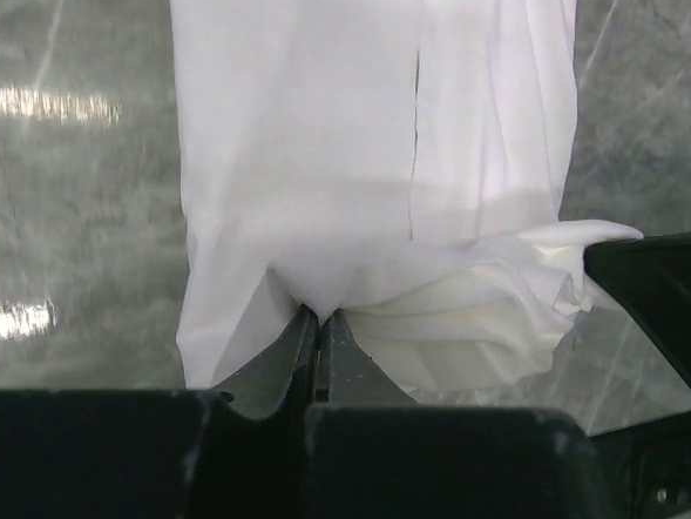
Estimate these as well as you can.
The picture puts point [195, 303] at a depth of 205mm.
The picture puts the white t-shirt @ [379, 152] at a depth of 230mm.
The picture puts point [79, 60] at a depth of 178mm.
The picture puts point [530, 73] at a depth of 256mm.
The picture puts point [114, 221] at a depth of 191mm.
